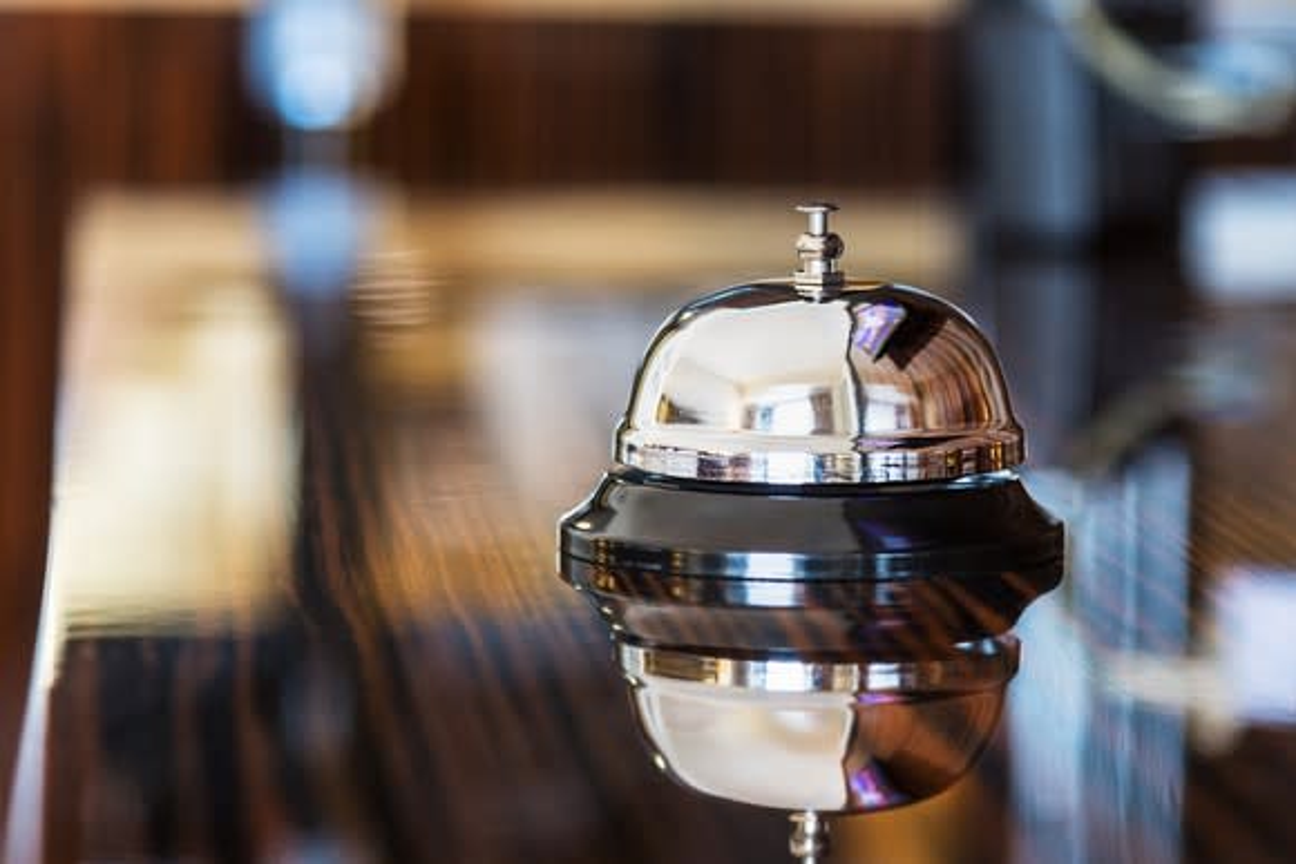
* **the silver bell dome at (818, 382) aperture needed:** 6.2 cm
